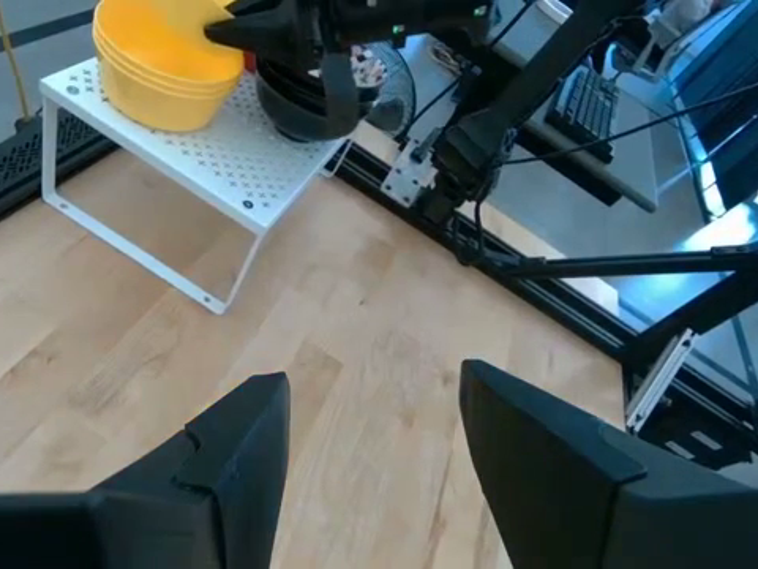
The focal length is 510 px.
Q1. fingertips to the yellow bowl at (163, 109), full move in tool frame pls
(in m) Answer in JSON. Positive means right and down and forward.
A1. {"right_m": -0.137, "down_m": -0.052, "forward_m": 0.328}

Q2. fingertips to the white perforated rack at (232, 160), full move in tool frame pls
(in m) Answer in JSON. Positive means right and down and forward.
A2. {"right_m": -0.090, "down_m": -0.010, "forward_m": 0.358}

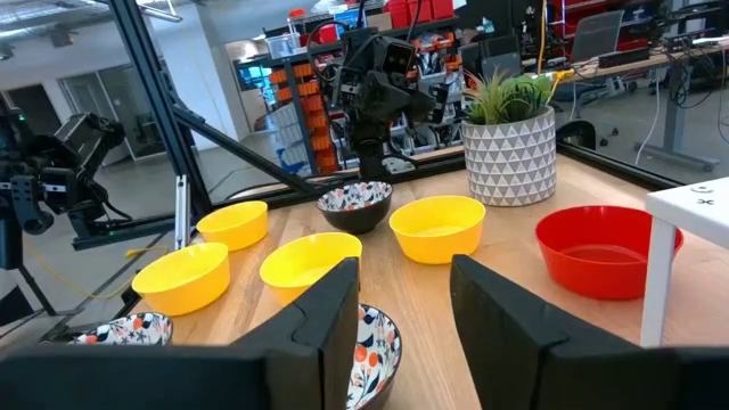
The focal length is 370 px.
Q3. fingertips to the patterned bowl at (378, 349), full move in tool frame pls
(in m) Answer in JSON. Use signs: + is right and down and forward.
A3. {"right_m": -0.002, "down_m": 0.151, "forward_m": 0.136}

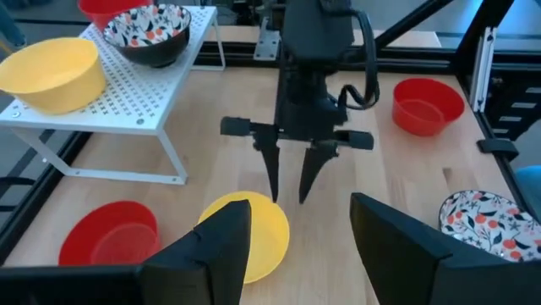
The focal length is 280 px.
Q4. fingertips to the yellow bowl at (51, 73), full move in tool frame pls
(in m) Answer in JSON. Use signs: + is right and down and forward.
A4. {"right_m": -0.315, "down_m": -0.034, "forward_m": 0.291}

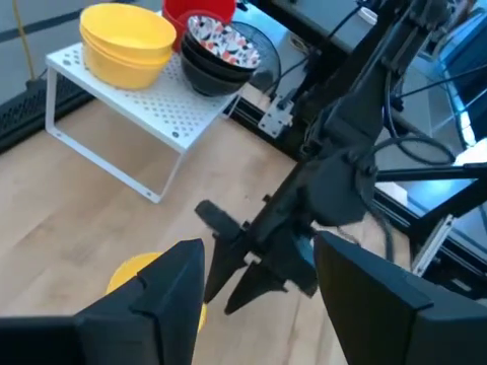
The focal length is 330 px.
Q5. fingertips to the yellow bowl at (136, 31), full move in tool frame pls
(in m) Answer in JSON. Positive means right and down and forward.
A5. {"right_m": -0.133, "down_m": -0.101, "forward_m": 0.390}

